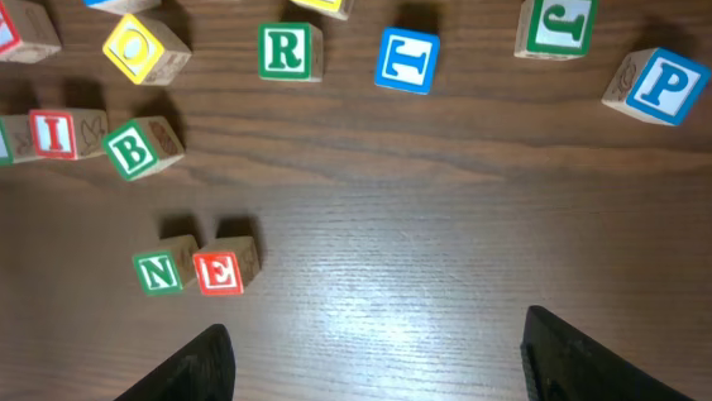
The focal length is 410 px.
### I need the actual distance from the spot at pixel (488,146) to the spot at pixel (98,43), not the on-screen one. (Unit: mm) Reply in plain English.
Straight-line distance, the spot at pixel (488,146) to the spot at pixel (98,43): 264 millimetres.

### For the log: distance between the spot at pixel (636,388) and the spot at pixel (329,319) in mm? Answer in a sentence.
Measured point to point, the spot at pixel (636,388) and the spot at pixel (329,319) are 254 millimetres apart.

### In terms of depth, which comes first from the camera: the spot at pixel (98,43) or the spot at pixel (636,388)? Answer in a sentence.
Between the spot at pixel (98,43) and the spot at pixel (636,388), the one closer to the camera is the spot at pixel (636,388).

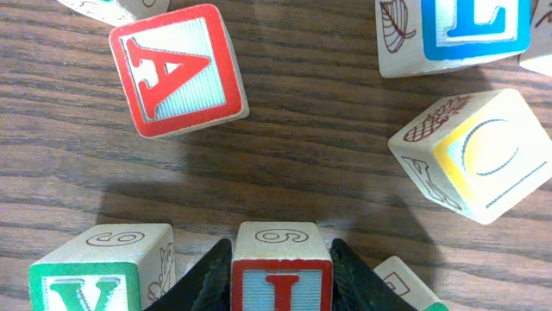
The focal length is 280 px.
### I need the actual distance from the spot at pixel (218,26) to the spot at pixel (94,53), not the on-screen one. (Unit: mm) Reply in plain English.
Straight-line distance, the spot at pixel (218,26) to the spot at pixel (94,53): 57 millimetres.

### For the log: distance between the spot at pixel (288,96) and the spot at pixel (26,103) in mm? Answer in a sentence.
Measured point to point, the spot at pixel (288,96) and the spot at pixel (26,103) are 94 millimetres apart.

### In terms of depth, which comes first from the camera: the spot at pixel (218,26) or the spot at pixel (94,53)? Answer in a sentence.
Between the spot at pixel (218,26) and the spot at pixel (94,53), the one closer to the camera is the spot at pixel (218,26).

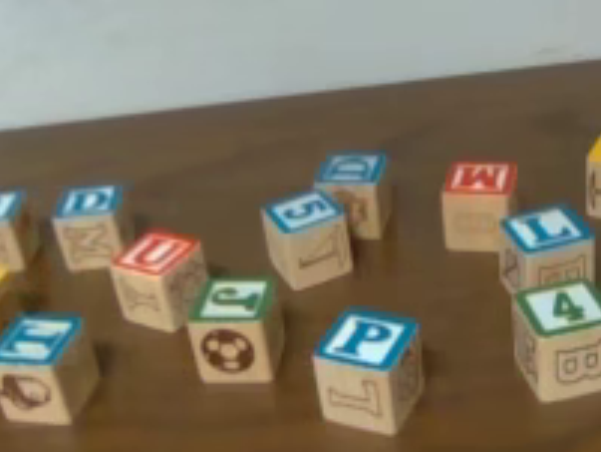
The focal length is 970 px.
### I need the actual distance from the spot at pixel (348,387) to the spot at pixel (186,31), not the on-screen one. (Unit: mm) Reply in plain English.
Straight-line distance, the spot at pixel (348,387) to the spot at pixel (186,31): 330 millimetres.

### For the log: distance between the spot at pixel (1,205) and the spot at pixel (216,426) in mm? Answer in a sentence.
Measured point to point, the spot at pixel (1,205) and the spot at pixel (216,426) are 186 millimetres apart.

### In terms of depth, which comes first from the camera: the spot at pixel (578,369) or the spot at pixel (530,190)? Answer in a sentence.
Between the spot at pixel (578,369) and the spot at pixel (530,190), the one closer to the camera is the spot at pixel (578,369).

